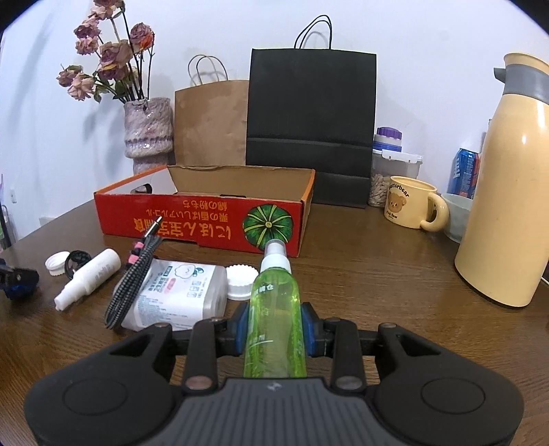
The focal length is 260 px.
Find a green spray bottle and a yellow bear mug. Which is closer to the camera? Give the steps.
Green spray bottle: at (275, 349), depth: about 10.0 cm
Yellow bear mug: at (410, 203), depth: about 40.0 cm
Depths: 10.0 < 40.0
Closer to the camera: green spray bottle
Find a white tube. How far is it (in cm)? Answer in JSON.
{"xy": [105, 263], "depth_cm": 24.2}
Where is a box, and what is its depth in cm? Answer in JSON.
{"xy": [235, 208], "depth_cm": 29.3}
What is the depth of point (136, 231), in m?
0.341
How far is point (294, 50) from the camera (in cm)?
39.7
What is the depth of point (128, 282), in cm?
15.4
